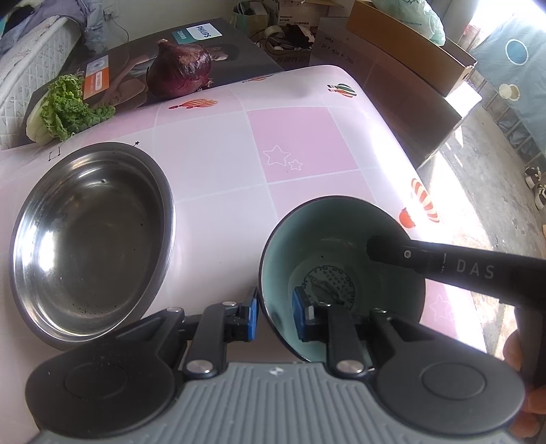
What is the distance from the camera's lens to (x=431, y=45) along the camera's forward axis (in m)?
0.440

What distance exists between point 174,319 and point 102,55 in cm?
67.3

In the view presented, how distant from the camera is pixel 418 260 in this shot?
12.6 cm

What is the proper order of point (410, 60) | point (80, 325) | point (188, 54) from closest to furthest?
point (80, 325) → point (188, 54) → point (410, 60)

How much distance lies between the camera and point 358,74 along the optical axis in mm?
680

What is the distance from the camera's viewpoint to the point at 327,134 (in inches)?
10.56

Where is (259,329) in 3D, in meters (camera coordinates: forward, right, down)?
(0.185, -0.011, 0.073)

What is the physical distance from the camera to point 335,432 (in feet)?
0.127

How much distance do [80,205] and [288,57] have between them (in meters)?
1.182

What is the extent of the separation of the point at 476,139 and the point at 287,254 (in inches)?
68.30

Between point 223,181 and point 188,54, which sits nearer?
point 223,181

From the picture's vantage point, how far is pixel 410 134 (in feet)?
2.208

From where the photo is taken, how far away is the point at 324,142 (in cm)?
26.2

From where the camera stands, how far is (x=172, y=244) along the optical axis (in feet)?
0.506

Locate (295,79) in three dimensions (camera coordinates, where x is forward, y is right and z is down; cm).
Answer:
(32.4, 3.0, -22.6)

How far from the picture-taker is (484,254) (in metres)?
0.086

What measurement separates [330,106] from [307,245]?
8.47 inches

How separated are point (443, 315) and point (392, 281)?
0.107 meters

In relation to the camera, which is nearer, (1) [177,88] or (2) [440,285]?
(2) [440,285]

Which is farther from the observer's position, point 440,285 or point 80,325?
point 440,285

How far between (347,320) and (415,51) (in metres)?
0.765

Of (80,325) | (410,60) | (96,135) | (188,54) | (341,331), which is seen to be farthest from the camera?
(410,60)

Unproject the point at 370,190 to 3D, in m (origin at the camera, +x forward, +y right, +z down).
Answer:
(0.244, 0.098, -0.044)
